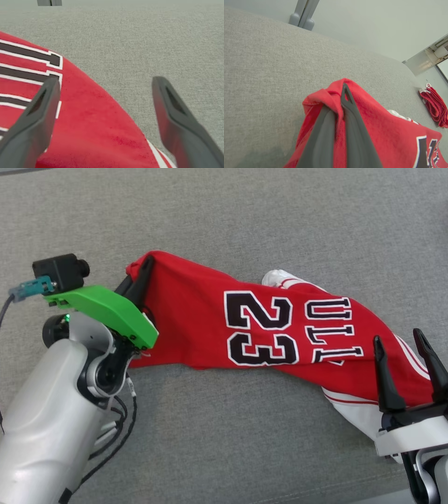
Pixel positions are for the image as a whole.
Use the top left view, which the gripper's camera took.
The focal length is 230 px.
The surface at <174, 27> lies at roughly 328 millimeters from the camera.
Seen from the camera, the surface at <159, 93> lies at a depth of 97 millimeters.
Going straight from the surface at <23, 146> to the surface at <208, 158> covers 56 millimeters.
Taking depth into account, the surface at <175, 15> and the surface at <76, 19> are 159 millimeters apart.
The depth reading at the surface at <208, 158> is 70 millimeters.
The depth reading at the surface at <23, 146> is 73 millimeters.
